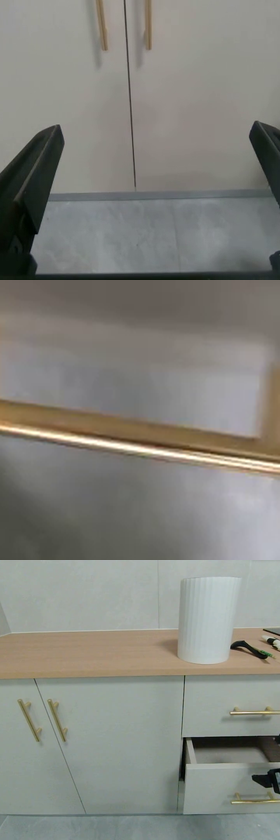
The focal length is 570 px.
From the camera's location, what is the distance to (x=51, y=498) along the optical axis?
1.958 ft

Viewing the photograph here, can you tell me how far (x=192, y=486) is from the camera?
0.589m

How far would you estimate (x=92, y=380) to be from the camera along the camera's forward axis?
593 millimetres

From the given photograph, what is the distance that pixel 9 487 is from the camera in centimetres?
59.8

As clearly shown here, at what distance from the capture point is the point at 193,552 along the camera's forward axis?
0.587 m

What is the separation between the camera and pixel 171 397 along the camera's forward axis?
0.594 meters

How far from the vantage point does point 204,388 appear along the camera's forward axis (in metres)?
0.593

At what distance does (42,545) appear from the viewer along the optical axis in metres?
0.598

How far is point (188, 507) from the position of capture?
1.932 feet
